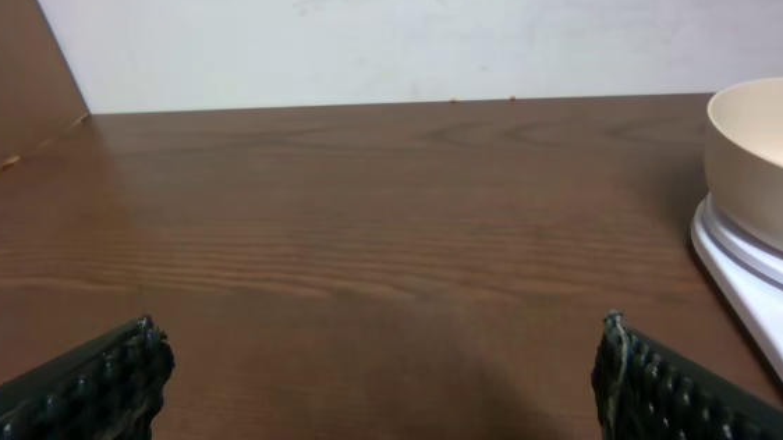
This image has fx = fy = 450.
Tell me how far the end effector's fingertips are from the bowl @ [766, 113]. Approximately 37.6 centimeters
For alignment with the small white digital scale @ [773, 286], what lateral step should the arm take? 22.9 centimeters to the right
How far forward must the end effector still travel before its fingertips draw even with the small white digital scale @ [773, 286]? Approximately 14.2 centimeters
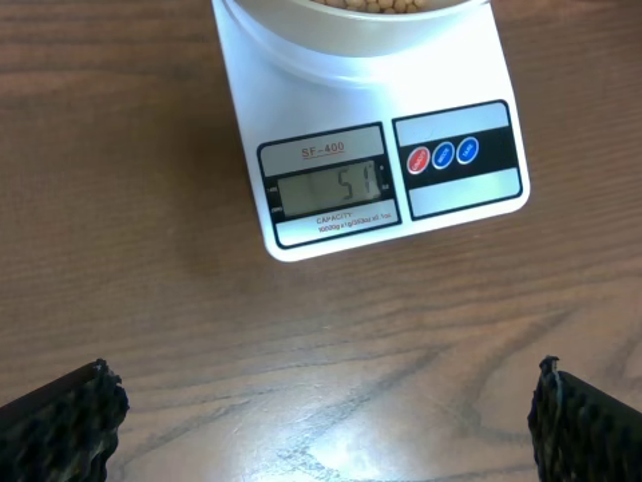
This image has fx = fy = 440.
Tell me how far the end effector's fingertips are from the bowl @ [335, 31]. Approximately 13.2 centimeters
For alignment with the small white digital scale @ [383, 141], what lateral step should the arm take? 2.8 centimeters to the right
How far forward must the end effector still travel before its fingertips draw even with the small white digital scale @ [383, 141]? Approximately 15.9 centimeters
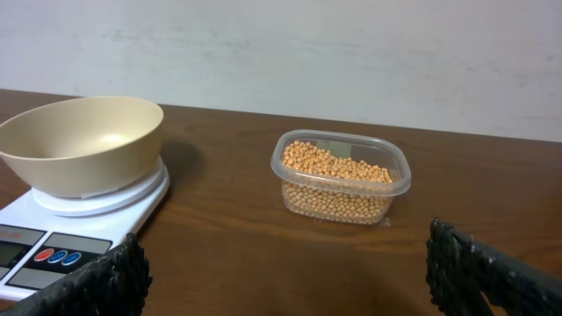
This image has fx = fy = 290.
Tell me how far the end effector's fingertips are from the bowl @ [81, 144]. Approximately 39.2 centimeters
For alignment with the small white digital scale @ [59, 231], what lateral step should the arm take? 22.3 centimeters to the left
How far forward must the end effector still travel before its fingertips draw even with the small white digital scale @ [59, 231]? Approximately 15.6 centimeters
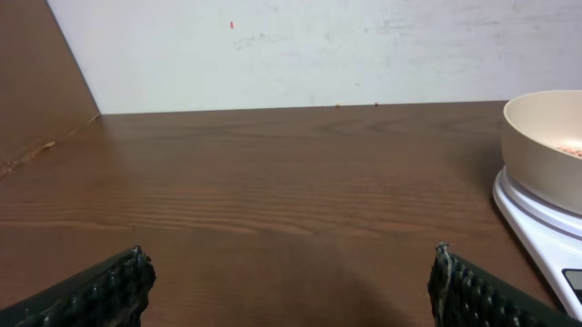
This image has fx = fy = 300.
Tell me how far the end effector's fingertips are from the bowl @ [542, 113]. Approximately 37.6 centimeters
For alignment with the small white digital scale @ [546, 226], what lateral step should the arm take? 22.9 centimeters to the right
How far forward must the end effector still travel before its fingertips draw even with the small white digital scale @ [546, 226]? Approximately 14.1 centimeters
